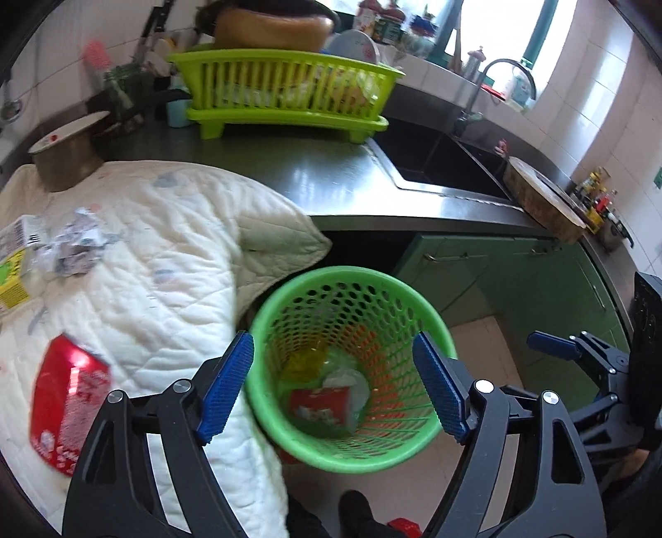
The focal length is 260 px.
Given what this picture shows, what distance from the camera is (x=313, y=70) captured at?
0.329m

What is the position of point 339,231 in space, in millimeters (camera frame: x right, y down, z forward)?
(9, -56, 388)

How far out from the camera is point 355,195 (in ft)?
1.209

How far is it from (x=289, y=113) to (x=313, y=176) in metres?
0.138

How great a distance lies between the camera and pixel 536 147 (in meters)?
0.927

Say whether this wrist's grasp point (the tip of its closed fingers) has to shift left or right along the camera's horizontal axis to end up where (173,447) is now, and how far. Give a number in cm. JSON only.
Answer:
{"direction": "left", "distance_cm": 4.3}

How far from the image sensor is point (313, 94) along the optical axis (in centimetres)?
38.2

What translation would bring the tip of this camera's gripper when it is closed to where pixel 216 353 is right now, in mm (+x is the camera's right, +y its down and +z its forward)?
(-97, 36, 57)

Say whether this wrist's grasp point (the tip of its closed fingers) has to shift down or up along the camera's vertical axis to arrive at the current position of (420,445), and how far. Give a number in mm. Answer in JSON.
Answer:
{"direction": "down", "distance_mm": 167}

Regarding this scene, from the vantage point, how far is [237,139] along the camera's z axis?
403mm

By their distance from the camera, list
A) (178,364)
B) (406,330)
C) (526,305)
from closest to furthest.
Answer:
(178,364)
(406,330)
(526,305)

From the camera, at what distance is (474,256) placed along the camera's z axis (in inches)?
21.18

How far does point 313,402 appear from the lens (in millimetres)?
383

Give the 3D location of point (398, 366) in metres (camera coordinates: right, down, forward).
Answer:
(0.112, 0.169, 0.407)

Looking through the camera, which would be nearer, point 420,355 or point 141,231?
point 420,355

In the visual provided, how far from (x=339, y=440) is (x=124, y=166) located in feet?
1.916

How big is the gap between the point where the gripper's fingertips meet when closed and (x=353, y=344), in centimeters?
37.2

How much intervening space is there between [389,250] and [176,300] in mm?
370

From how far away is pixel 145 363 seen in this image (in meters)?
0.157

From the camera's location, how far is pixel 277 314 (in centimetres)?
30.5

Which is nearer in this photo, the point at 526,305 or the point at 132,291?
the point at 132,291

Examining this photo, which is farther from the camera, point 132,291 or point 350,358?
point 350,358

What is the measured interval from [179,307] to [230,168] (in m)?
0.239

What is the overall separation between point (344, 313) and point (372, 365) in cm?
13.7

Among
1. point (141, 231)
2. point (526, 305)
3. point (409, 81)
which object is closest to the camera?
point (141, 231)

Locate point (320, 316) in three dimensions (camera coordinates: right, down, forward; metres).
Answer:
(-0.022, 0.079, 0.410)

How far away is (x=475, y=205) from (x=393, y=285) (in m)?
0.280
